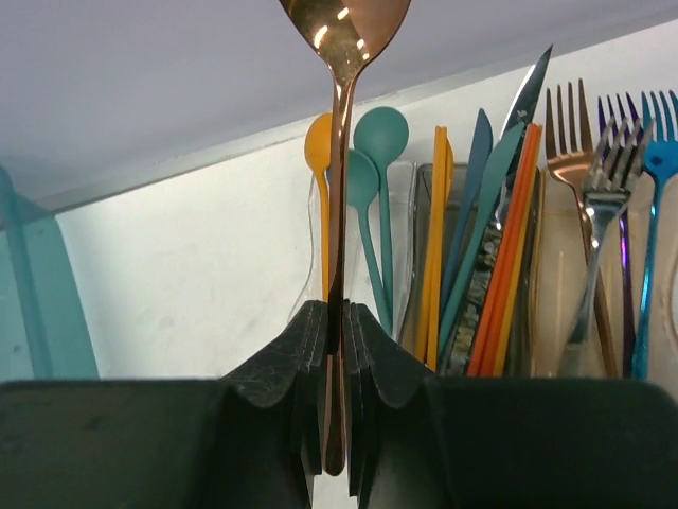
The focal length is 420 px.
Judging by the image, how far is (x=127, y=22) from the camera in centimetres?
28.3

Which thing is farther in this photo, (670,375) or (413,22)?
(413,22)

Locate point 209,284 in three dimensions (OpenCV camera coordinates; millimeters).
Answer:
(-123, 30, 401)

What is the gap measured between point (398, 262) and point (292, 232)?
4.68 inches

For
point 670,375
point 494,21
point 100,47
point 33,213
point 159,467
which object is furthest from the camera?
point 33,213

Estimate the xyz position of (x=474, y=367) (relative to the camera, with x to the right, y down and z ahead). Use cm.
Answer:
(9.7, 8.1, 29.4)

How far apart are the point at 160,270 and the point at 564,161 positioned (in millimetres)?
368

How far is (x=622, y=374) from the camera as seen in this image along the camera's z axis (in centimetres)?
26.8

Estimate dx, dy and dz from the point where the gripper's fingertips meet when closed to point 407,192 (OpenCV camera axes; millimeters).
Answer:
(54, -63, 154)

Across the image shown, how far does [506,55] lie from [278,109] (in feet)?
0.70

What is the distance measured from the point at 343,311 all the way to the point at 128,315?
362 mm

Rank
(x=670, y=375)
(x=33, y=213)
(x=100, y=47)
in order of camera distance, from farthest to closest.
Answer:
(x=33, y=213) → (x=100, y=47) → (x=670, y=375)

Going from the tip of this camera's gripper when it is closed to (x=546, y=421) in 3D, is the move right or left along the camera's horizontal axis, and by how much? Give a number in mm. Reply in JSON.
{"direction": "right", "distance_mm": 19}

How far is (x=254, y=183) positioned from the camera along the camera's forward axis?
1.358ft

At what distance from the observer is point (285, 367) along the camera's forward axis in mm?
85

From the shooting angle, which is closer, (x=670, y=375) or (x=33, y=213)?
(x=670, y=375)

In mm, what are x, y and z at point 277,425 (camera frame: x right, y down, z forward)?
(-7, 19, 46)

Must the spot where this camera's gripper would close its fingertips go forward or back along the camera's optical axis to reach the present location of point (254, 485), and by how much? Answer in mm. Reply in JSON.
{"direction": "back", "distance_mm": 110}

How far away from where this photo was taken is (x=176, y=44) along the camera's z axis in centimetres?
30.7

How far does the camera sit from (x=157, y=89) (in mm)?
354

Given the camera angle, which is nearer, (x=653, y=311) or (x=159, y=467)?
(x=159, y=467)

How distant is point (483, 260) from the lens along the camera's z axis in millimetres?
284

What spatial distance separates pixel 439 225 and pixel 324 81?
0.18 meters

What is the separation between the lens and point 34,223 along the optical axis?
1.395ft

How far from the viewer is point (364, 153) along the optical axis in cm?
29.5

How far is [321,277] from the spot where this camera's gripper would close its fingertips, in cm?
21.7
